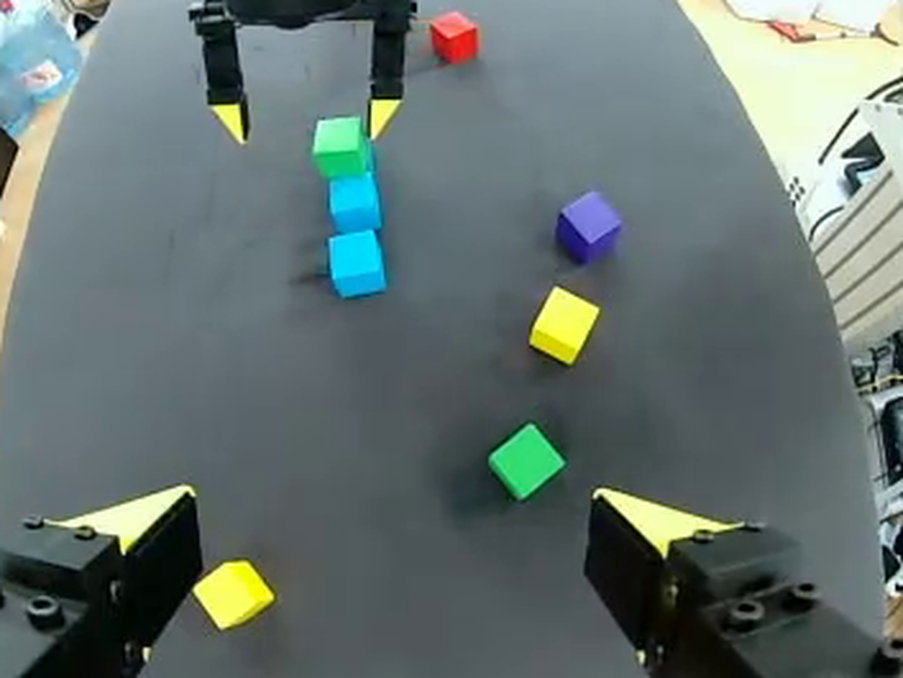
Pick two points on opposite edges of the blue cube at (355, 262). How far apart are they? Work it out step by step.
Real span ≈ 4.1 cm
Edges: (350, 233), (362, 296)
Apparent span = √((362 − 350)² + (296 − 233)²) = 64 px
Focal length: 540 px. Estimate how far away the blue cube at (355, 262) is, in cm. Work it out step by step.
Depth = focal length × real span ÷ apparent span = 540 × 4.1 ÷ 64 = 34.6 cm
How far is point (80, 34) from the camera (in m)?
1.965
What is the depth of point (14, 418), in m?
0.369
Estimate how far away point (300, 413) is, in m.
0.337
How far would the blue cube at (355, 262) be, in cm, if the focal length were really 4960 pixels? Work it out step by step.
Depth = focal length × real span ÷ apparent span = 4960 × 4.1 ÷ 64 = 317.8 cm
